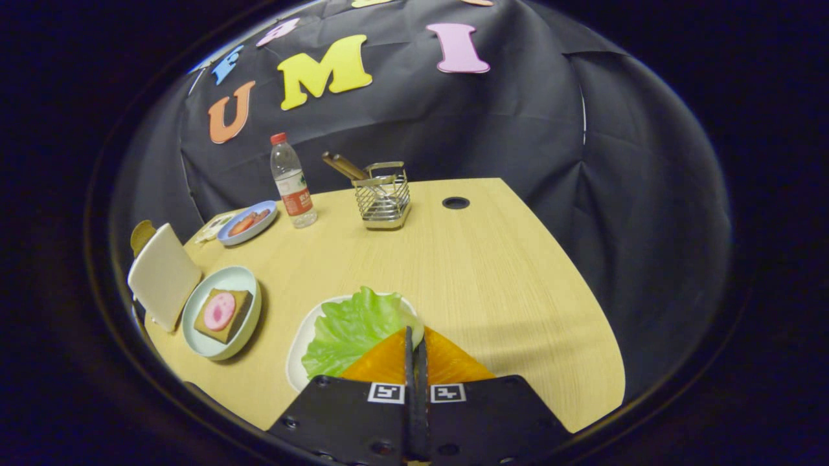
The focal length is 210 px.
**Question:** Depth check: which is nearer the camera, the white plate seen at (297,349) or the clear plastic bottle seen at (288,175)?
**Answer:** white plate

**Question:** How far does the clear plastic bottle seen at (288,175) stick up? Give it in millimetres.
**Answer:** 227

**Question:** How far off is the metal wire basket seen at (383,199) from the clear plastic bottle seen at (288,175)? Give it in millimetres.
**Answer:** 205

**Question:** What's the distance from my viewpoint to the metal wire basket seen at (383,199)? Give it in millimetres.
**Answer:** 362

